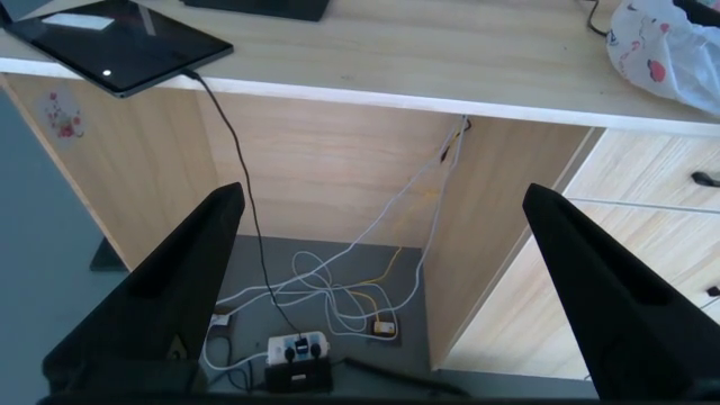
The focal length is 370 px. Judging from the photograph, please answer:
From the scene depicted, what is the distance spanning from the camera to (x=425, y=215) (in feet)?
4.33

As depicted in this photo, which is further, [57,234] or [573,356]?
[57,234]

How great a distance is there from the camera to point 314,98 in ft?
1.45

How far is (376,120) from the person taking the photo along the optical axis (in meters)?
1.04

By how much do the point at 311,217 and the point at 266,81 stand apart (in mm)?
943

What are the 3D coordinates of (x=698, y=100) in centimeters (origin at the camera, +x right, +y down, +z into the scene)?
(39.4, -12.7, 43.3)

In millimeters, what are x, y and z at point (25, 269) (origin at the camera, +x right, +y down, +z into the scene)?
(-1172, 209, 1286)

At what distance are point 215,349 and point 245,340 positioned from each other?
97 millimetres

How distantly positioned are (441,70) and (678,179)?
383mm

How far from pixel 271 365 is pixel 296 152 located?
658 millimetres

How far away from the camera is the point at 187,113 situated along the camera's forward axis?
3.146ft

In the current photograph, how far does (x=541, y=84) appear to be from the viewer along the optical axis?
0.50m

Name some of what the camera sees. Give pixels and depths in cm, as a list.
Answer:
- power strip (299,351): 115.7 cm

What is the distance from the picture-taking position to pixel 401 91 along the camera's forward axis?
17.51 inches

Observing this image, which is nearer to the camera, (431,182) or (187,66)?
(187,66)

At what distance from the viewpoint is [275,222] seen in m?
1.38

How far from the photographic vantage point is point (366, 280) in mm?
1363

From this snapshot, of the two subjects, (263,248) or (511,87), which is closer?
(511,87)
